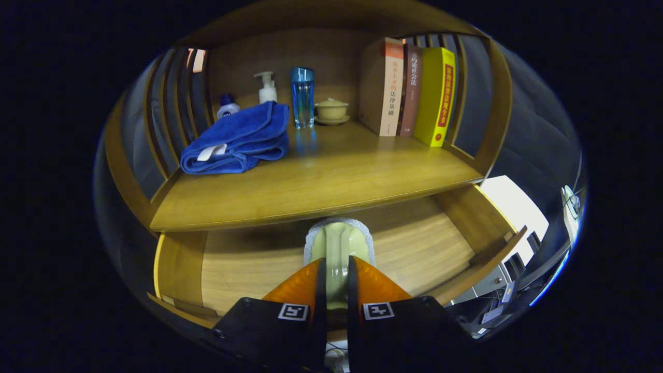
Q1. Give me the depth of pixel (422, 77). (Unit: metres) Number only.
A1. 0.236

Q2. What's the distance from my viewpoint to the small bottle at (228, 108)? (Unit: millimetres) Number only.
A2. 300

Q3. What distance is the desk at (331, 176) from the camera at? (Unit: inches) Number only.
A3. 8.3

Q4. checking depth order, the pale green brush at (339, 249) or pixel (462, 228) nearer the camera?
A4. pale green brush at (339, 249)

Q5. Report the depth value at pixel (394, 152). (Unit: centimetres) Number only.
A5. 27.3

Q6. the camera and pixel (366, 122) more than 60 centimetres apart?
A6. nope

